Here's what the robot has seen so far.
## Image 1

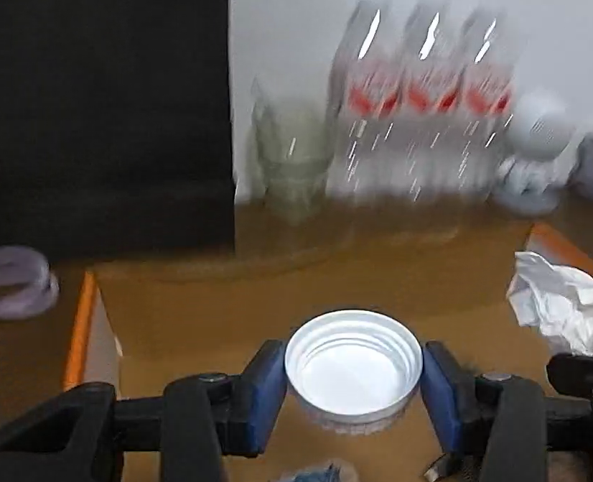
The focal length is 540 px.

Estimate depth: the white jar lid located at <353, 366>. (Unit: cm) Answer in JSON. {"result_cm": 14.1}
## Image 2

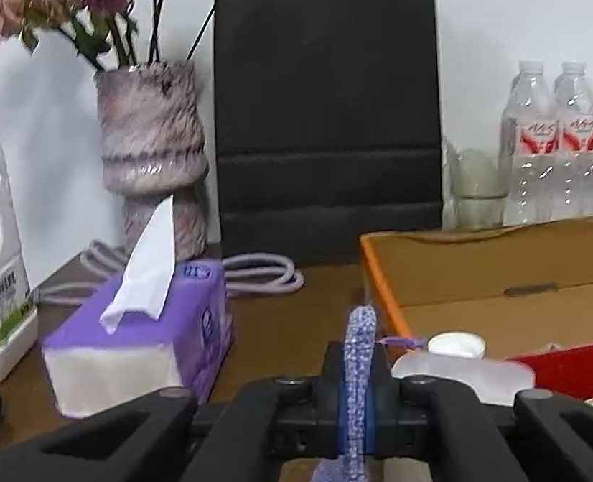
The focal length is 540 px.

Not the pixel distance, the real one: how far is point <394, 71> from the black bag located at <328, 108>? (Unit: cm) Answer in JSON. {"result_cm": 8.1}
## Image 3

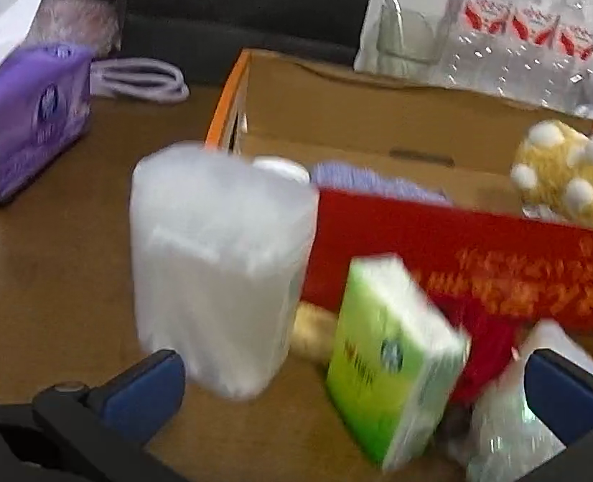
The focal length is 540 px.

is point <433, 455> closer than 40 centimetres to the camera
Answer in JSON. {"result": true}
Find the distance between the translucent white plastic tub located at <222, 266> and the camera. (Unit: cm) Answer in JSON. {"result_cm": 17.4}
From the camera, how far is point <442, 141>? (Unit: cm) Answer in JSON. {"result_cm": 43.6}
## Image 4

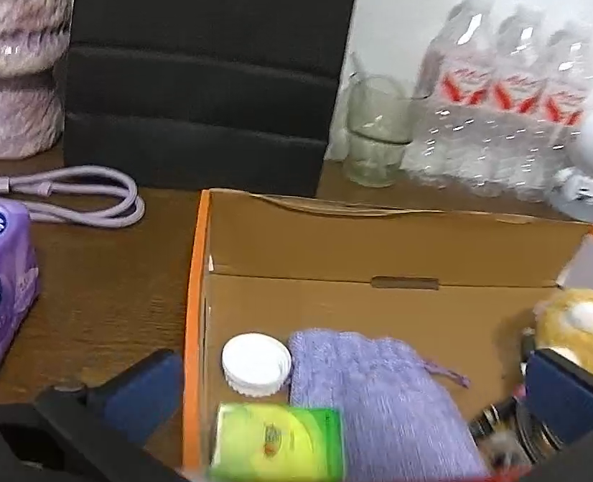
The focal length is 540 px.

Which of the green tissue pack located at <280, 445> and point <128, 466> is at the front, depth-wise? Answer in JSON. {"result": "point <128, 466>"}
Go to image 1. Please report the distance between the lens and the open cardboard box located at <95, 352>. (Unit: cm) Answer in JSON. {"result_cm": 28.7}
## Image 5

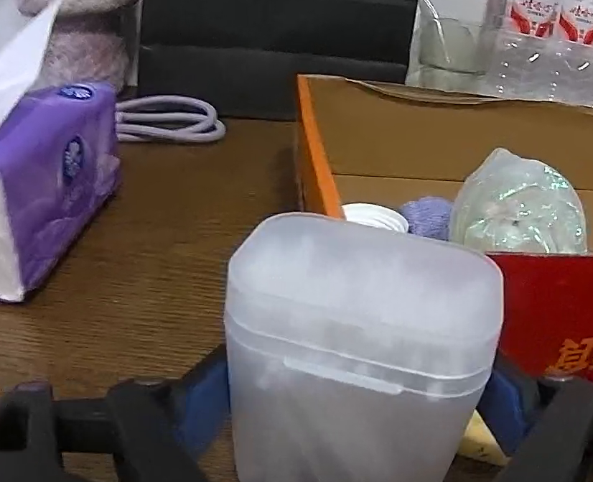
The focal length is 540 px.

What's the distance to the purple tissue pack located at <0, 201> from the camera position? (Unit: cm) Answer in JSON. {"result_cm": 19.7}
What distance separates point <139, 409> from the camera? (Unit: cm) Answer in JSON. {"result_cm": 8.9}
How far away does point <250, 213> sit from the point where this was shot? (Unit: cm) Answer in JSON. {"result_cm": 31.9}
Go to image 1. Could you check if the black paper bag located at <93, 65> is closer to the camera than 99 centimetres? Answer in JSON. {"result": true}
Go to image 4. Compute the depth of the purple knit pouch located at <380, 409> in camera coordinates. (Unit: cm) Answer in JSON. {"result_cm": 28.7}
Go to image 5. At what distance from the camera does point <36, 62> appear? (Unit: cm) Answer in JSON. {"result_cm": 23.6}
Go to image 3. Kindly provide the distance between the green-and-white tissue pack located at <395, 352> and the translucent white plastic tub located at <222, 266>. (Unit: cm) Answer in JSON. {"result_cm": 6.1}
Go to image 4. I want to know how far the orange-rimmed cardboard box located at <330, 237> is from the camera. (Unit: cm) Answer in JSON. {"result_cm": 38.7}
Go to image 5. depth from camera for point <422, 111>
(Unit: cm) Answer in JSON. {"result_cm": 35.4}
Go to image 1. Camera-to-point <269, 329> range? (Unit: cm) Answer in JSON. {"result_cm": 37.4}
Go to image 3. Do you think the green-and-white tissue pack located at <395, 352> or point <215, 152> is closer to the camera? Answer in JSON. {"result": "green-and-white tissue pack located at <395, 352>"}
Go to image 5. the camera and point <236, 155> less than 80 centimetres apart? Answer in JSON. {"result": true}
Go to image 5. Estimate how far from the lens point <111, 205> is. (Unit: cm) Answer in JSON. {"result_cm": 31.8}
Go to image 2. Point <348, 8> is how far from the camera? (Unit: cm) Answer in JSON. {"result_cm": 53.8}
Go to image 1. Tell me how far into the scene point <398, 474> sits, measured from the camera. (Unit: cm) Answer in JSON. {"result_cm": 27.2}
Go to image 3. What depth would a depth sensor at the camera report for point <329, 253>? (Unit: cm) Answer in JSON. {"result_cm": 23.3}
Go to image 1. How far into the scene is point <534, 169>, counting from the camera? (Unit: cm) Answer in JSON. {"result_cm": 56.4}
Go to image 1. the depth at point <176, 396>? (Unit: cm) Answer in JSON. {"result_cm": 9.7}
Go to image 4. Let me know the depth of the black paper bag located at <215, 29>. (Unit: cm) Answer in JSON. {"result_cm": 43.1}
